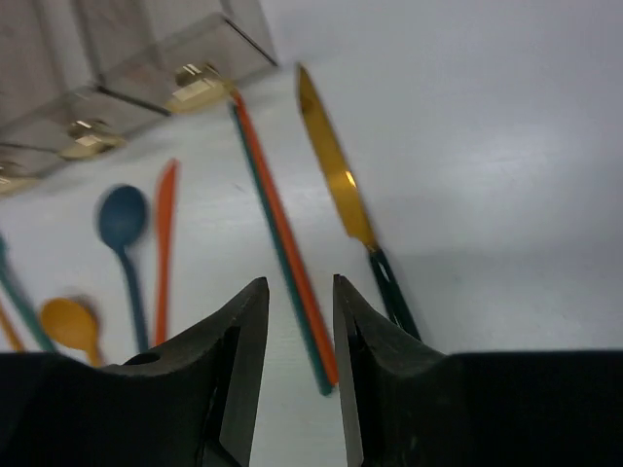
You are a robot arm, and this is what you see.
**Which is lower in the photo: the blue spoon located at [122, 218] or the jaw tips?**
In the photo, the jaw tips appear lower than the blue spoon located at [122, 218].

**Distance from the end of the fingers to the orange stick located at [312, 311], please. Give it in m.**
The gap is 0.084 m.

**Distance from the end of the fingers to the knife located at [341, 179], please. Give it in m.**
The gap is 0.089 m.

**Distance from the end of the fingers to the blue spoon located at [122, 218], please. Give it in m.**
The gap is 0.172 m.

